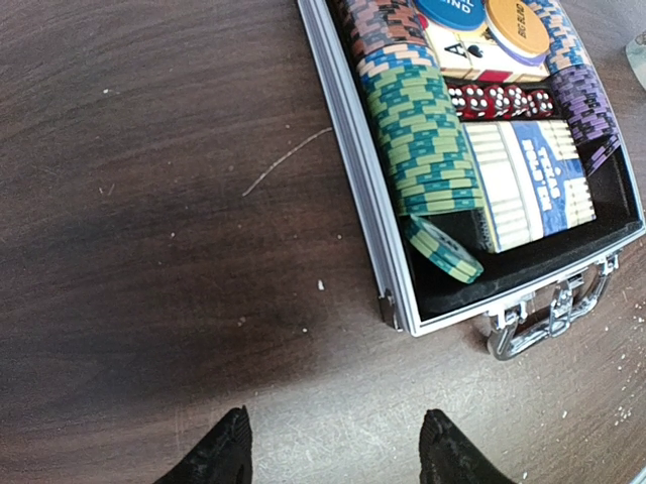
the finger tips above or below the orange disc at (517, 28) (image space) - Below.
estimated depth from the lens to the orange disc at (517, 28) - 15.1 cm.
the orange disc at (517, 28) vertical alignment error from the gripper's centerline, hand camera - Up: 14.6 cm.
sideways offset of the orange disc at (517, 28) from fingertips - Right: 10.8 cm.
